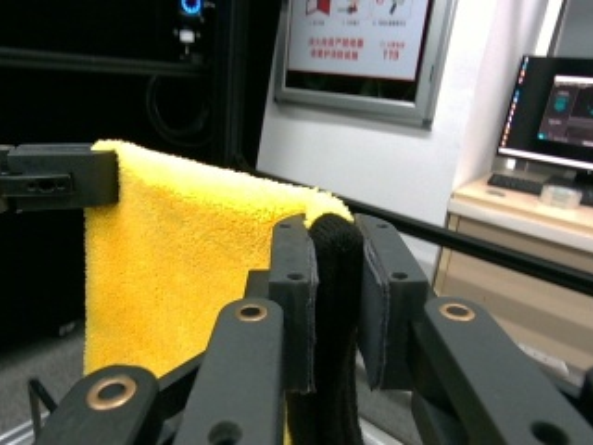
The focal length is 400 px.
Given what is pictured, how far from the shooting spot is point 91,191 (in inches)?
6.73

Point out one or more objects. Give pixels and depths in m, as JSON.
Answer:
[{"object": "towel", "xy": [334, 269], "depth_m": 0.093}, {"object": "black frame bar", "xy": [555, 266], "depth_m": 0.829}]

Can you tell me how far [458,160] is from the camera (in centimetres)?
120.4

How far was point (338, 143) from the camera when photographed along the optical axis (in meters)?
1.442

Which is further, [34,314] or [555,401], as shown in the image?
[34,314]

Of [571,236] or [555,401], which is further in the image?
[571,236]

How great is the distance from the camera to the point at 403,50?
121.5 cm

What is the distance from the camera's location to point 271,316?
0.226 ft

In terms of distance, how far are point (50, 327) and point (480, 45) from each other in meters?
1.688

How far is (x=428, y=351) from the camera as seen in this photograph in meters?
0.069

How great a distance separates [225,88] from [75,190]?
3.982 feet

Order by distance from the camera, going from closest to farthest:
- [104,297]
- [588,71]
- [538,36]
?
[104,297]
[588,71]
[538,36]

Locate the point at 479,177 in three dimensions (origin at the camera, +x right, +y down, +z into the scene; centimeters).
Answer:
(64.8, -16.1, 142.6)

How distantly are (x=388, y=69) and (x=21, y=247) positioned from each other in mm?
1294

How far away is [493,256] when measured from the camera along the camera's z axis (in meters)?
0.894

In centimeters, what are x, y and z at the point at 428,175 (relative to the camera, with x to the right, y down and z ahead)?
(41.6, -14.8, 126.3)

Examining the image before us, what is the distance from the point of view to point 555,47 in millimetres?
1518

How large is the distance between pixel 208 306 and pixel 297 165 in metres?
1.439
